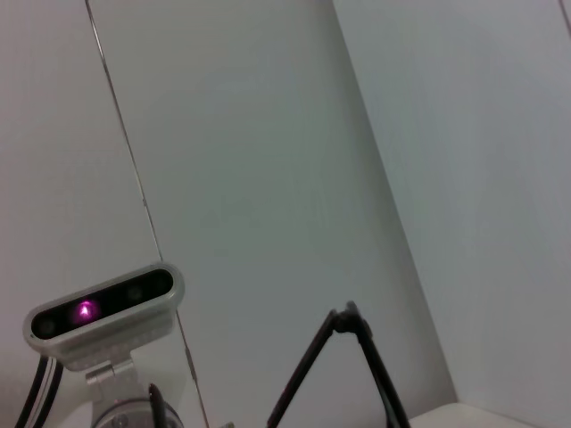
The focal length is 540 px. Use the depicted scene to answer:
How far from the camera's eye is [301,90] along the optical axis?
2.662 feet

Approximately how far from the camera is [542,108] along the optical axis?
546 millimetres

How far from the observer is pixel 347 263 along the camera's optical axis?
0.818 meters

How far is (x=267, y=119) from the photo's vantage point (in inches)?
31.00

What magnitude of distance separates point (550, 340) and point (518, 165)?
20.3 cm

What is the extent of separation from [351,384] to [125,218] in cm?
40.6

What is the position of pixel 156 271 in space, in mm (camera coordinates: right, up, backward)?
(-56, -23, -226)

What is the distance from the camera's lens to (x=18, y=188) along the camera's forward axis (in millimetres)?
661

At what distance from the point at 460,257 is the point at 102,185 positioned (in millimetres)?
485

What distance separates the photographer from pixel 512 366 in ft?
2.291

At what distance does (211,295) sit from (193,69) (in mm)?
313

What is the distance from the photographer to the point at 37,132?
2.206ft

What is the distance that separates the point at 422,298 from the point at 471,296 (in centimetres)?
12.0

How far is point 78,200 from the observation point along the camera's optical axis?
2.248ft

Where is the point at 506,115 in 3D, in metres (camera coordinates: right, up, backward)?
(0.233, 0.109, -0.592)

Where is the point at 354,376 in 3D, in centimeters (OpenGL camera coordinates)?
(9.4, -24.0, -80.8)

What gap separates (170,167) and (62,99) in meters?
0.155

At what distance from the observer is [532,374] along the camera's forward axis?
66.6cm
